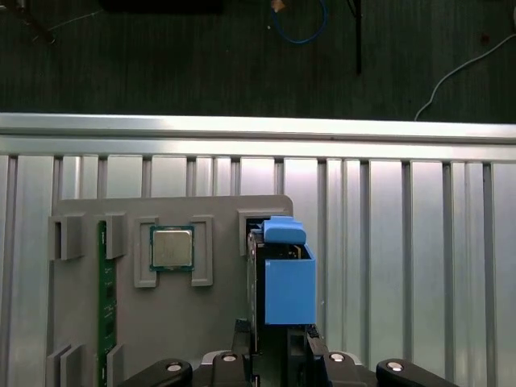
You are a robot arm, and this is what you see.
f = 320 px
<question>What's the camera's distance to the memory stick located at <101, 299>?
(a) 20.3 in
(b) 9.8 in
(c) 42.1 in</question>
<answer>(b) 9.8 in</answer>
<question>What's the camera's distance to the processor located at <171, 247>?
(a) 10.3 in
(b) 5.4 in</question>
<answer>(a) 10.3 in</answer>
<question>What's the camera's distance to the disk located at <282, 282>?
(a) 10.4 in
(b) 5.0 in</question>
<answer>(b) 5.0 in</answer>
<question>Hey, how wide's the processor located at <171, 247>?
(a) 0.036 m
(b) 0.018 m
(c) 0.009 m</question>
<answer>(a) 0.036 m</answer>
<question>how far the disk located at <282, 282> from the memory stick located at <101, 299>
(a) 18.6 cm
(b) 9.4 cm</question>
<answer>(a) 18.6 cm</answer>
